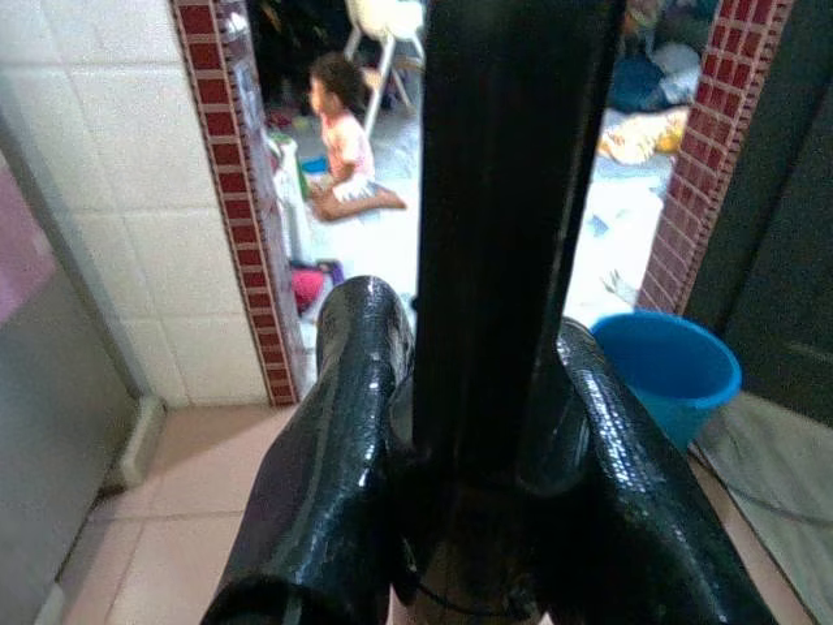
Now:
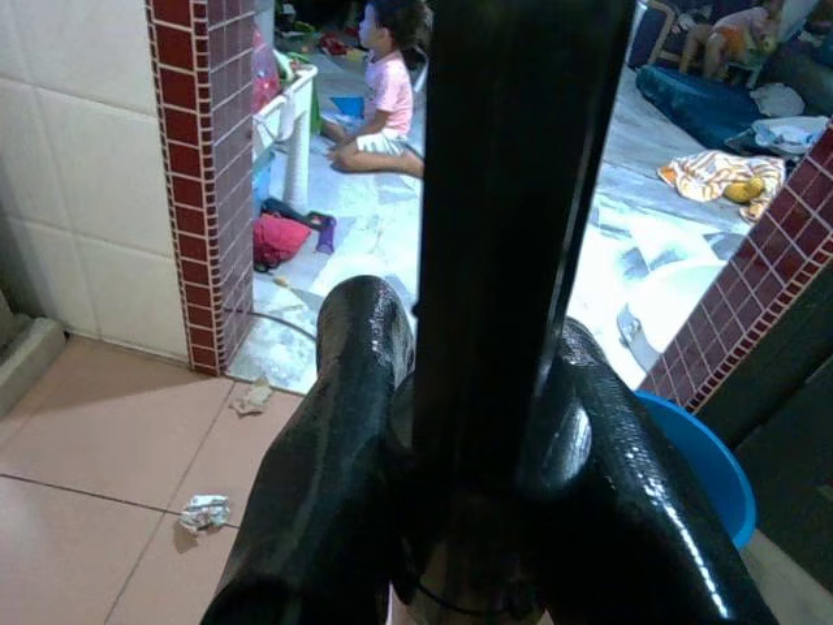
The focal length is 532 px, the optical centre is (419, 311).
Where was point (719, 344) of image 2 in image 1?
[679, 260]
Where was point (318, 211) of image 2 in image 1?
[323, 258]
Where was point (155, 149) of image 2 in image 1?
[219, 232]
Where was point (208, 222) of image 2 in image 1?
[269, 277]
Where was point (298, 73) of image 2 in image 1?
[282, 149]
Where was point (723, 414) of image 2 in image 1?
[700, 313]
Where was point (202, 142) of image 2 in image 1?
[256, 218]
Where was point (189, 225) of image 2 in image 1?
[254, 285]
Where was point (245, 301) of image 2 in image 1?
[298, 341]
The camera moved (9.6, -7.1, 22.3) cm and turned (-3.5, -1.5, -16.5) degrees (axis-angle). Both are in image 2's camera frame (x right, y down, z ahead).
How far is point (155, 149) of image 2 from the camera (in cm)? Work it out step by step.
Same point in image 1: (219, 232)
Lens distortion: small
With the camera's turn undone = (219, 232) rotated by (3.5, 1.5, 16.5) degrees = (267, 148)
Parallax in x = 267 - 155 = 112 px
Pixels from centre = 267 - 419 = -152 px
Depth = (focal length · move right - pixels from centre · move ahead) / parallax = (532 · 9.6 - (-152) · 22.3) / 112 = (5107.2 - (-3389.6)) / 112 = 8496.8 / 112 = 75.9 cm
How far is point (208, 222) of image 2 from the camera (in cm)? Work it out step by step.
Same point in image 1: (269, 277)
Lens distortion: small
With the camera's turn undone = (269, 277) rotated by (3.5, 1.5, 16.5) degrees = (303, 206)
Parallax in x = 303 - 208 = 95 px
Pixels from centre = 303 - 419 = -116 px
Depth = (focal length · move right - pixels from centre · move ahead) / parallax = (532 · 9.6 - (-116) · 22.3) / 95 = (5107.2 - (-2586.8)) / 95 = 7694 / 95 = 81.0 cm
